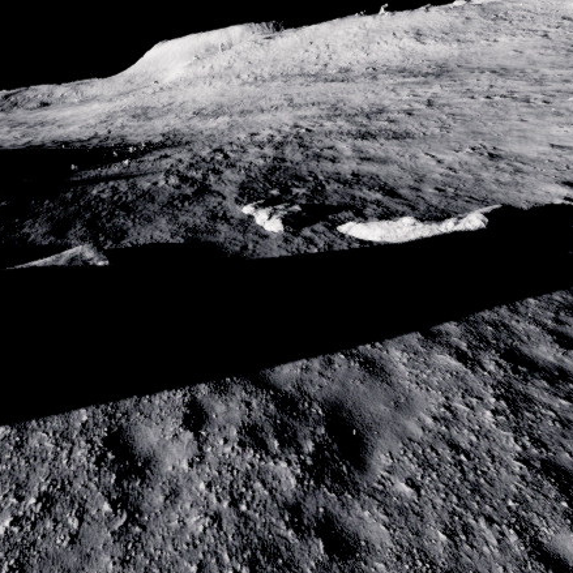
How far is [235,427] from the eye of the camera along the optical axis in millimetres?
5260

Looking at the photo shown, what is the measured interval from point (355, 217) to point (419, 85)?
97.7 ft

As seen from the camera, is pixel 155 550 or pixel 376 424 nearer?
pixel 155 550

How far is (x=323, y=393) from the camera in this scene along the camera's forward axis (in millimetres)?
5873

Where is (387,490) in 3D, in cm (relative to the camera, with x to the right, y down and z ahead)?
(107, 223, 455)

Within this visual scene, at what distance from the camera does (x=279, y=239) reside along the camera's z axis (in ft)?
36.7

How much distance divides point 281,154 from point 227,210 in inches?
352

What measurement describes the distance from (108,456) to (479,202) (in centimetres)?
1252

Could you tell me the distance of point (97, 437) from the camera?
16.4ft

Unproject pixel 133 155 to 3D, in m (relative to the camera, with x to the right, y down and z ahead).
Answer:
(-8.82, -7.40, 23.63)

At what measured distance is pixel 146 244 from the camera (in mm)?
11057

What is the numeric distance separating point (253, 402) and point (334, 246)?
5861 mm

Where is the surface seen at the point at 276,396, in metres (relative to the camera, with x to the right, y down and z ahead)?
(-0.17, 1.56, 5.80)

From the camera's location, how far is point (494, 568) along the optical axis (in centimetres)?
388

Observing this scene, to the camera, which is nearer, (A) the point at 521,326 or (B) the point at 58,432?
(B) the point at 58,432

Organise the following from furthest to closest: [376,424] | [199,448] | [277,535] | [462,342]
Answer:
[462,342]
[376,424]
[199,448]
[277,535]

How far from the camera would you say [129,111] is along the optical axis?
60762 mm

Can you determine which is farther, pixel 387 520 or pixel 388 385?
pixel 388 385

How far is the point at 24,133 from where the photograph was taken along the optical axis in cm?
5621

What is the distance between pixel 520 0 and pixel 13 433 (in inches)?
3148

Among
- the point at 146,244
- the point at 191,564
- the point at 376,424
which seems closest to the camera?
the point at 191,564

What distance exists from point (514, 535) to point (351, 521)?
5.04 feet

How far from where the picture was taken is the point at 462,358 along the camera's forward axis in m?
6.65
